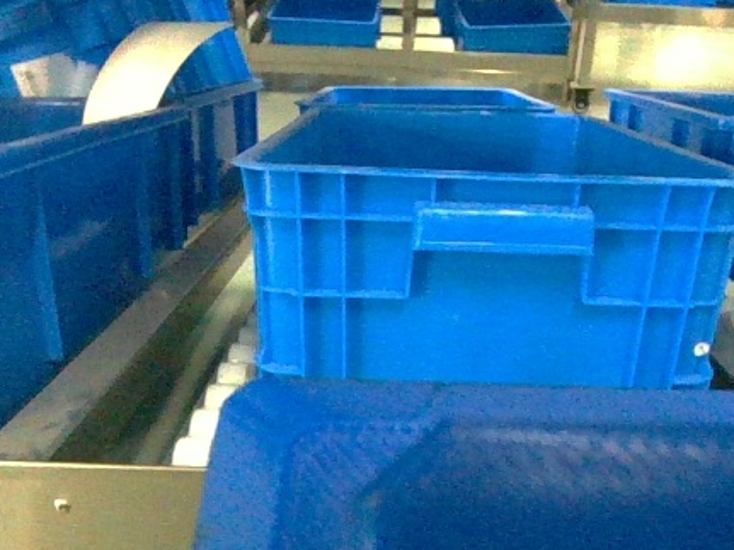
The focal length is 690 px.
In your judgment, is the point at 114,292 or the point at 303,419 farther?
the point at 114,292

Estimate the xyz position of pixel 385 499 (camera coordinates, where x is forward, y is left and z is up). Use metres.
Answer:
(0.062, -0.002, -0.021)

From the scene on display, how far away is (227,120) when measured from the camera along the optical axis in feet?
3.41

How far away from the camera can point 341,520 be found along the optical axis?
0.06 meters

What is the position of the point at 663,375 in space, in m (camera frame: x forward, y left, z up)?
(0.438, -0.195, -0.066)

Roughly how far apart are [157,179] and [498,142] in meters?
0.37

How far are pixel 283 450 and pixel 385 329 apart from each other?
34.8 cm

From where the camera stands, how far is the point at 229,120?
3.459 ft

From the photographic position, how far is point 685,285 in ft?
1.36

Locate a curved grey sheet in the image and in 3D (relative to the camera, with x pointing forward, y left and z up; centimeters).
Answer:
(160, 65), at (73.4, 20.9, 21.3)

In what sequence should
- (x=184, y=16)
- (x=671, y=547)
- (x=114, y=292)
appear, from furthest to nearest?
(x=184, y=16) > (x=114, y=292) > (x=671, y=547)

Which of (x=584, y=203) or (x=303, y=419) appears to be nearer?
(x=303, y=419)

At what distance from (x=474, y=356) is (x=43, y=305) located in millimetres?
293

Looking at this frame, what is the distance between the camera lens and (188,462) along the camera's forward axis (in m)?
0.42

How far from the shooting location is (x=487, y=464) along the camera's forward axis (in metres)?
0.07

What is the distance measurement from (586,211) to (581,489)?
1.155ft

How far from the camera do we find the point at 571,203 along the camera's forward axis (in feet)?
1.32

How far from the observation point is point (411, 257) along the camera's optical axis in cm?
41.4
